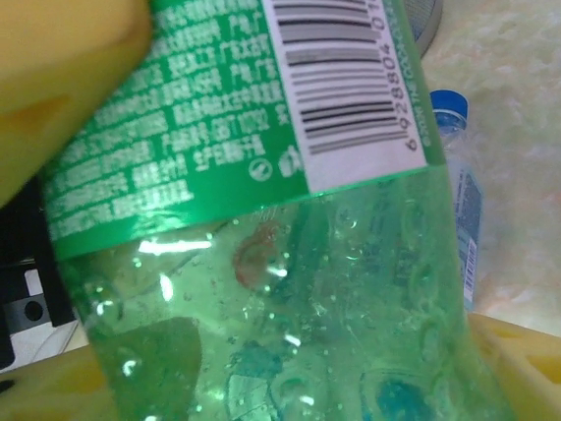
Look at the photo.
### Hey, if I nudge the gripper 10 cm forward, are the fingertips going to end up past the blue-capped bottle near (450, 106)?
No.

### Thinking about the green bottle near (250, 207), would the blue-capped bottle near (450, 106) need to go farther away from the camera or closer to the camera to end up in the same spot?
Closer.

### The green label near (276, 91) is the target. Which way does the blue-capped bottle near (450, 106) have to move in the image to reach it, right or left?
Left.

